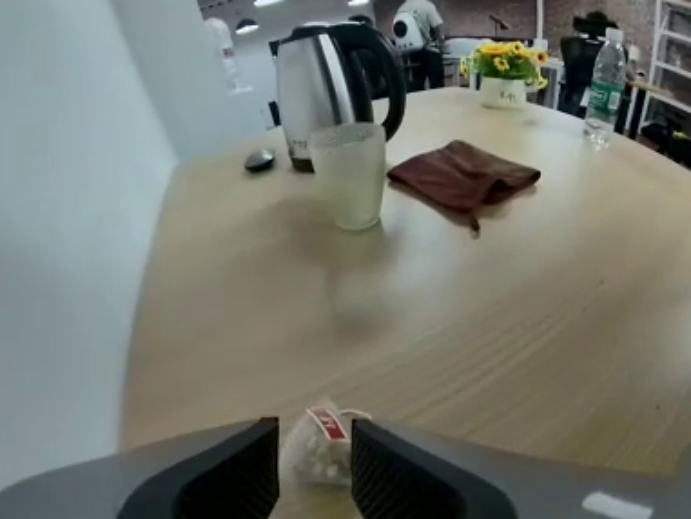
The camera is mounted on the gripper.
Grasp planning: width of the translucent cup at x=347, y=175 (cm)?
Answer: 6.8
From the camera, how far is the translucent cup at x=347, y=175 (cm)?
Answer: 25.4
